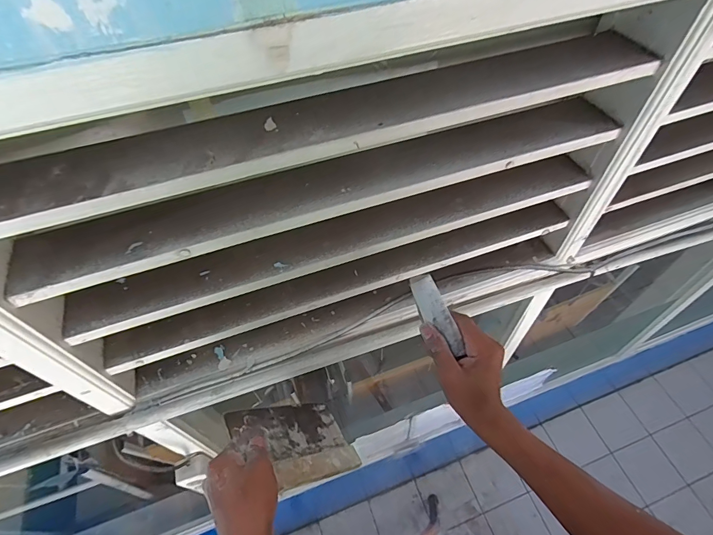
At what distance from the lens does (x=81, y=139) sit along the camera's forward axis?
1.259 feet

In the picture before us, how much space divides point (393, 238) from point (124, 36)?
35.3cm

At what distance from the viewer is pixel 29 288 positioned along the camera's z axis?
38.2cm

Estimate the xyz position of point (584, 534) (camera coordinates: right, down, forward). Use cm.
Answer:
(22.9, 26.8, 38.6)

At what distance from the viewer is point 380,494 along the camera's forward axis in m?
2.282

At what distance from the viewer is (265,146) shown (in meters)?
0.365

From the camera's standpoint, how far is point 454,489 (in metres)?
2.308

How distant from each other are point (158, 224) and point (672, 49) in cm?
58.9

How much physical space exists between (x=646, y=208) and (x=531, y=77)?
48.5cm

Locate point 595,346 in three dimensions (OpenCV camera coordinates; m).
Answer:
(1.026, 0.338, 1.660)

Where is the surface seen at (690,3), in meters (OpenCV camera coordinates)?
(0.334, -0.263, 0.389)

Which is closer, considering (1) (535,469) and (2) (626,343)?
(1) (535,469)

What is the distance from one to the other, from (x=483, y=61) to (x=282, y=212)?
0.975ft

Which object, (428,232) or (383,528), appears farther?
(383,528)

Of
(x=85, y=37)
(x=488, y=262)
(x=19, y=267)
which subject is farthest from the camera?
(x=488, y=262)

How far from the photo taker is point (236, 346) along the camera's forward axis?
0.618 metres

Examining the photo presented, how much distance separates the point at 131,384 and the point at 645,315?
163.8cm

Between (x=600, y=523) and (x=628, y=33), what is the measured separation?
53.9 cm

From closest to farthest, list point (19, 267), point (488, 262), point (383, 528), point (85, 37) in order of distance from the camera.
1. point (85, 37)
2. point (19, 267)
3. point (488, 262)
4. point (383, 528)

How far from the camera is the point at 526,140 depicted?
48.5cm

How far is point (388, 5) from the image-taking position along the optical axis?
0.273m

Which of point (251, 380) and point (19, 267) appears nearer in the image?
point (19, 267)

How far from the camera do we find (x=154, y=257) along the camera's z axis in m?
0.403
